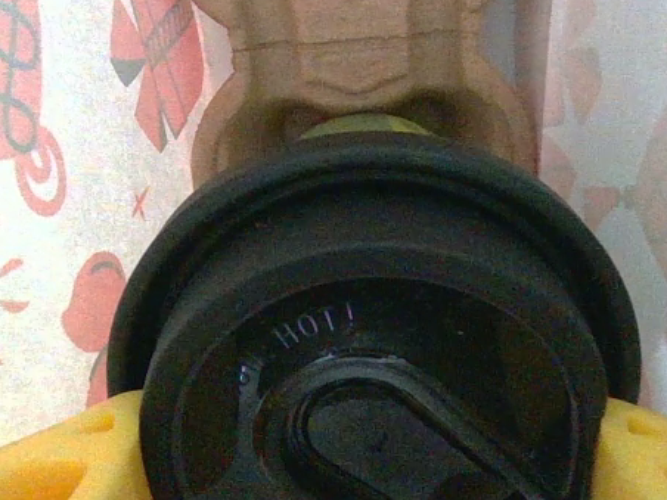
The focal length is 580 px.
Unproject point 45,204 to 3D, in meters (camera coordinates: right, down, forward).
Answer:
(-0.053, -0.009, 0.109)

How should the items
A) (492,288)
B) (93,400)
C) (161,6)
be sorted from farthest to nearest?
(161,6) → (93,400) → (492,288)

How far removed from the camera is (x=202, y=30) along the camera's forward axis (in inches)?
7.59

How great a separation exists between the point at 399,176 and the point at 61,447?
5.8 cm

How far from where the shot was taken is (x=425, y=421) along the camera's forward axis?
8.2 cm

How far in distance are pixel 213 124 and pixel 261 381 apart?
0.119 m

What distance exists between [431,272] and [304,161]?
25mm

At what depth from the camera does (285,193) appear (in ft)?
0.274

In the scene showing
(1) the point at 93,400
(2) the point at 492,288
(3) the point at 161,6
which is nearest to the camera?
(2) the point at 492,288

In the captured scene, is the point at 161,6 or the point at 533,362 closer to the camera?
the point at 533,362

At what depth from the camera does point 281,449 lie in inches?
3.37

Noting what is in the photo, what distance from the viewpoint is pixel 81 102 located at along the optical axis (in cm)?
12.1

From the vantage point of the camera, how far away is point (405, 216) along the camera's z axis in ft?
0.253

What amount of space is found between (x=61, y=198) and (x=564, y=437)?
0.099m

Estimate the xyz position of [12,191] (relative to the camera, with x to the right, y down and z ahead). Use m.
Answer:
(-0.054, -0.010, 0.099)

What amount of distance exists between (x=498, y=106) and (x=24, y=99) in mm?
130

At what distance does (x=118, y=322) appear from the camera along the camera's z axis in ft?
0.304

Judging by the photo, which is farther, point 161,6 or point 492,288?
point 161,6

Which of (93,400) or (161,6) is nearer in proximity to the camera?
(93,400)

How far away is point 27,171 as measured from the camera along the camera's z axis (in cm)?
10.3

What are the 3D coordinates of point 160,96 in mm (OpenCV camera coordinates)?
(-48, -43, 161)

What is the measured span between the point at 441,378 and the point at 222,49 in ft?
0.502

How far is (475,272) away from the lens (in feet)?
0.234
